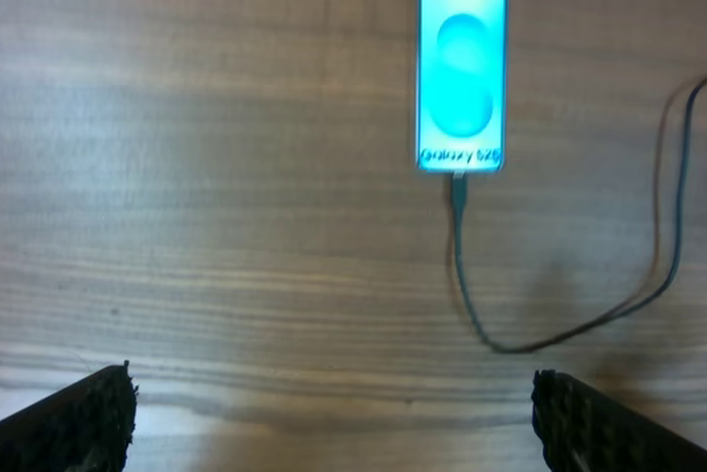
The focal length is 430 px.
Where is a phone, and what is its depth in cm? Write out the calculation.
Pixel: (461, 105)
Endpoints: (418, 85), (505, 87)
Apparent size = sqrt((505 - 418)^2 + (87 - 85)^2) = 87 px
Real size ≈ 7.0 cm
Depth = focal length * real size / apparent size = 430 * 7.0 / 87 = 34.6 cm
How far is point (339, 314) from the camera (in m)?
0.349
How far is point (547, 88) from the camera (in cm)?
34.9
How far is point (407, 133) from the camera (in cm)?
34.1
